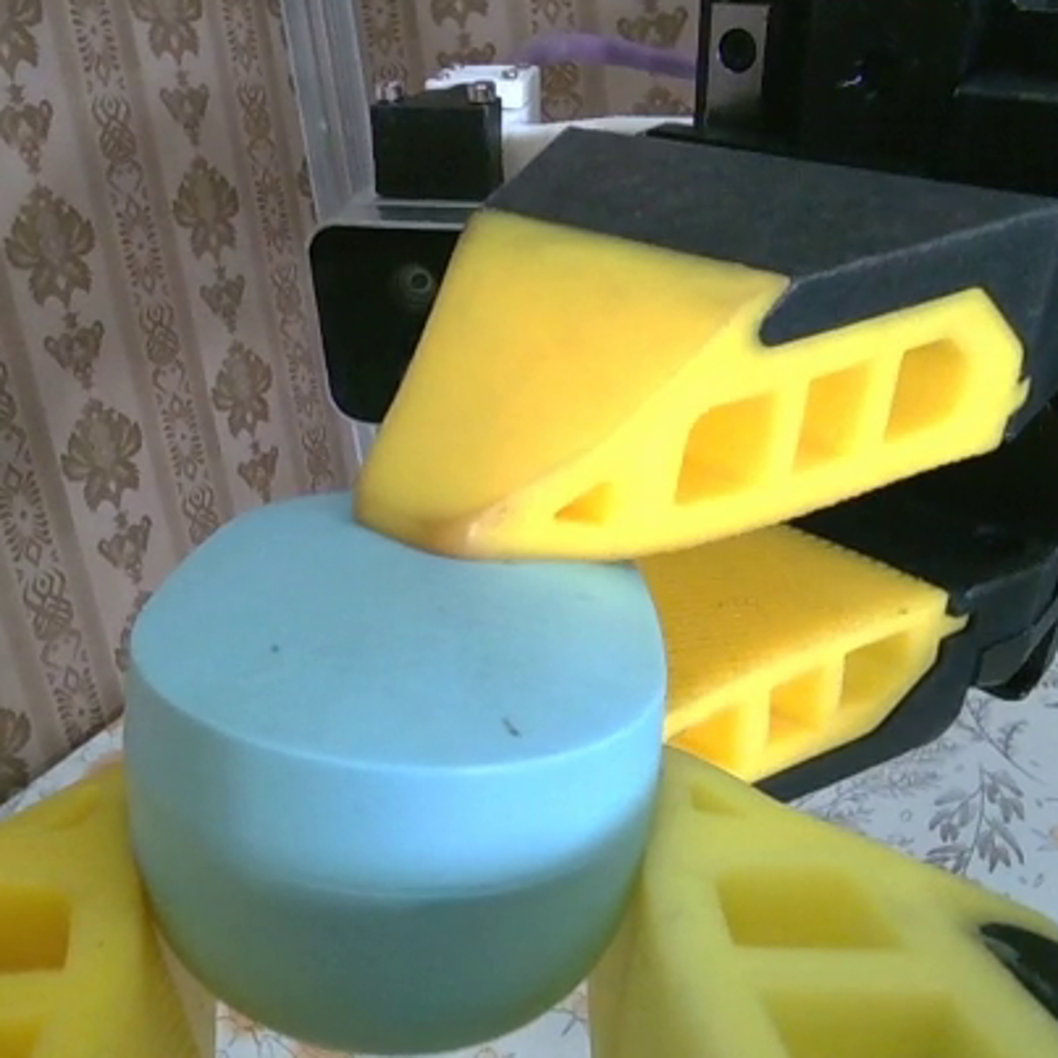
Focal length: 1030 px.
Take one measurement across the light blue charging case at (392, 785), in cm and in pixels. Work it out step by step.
Real size ≈ 3.6 cm
Opposite edges: (126, 716), (642, 850)
Size in pixels = sqrt((642 - 126)^2 + (850 - 716)^2) = 533 px
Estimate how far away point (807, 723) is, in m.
0.12
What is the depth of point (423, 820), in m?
0.06
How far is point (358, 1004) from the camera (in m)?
0.07
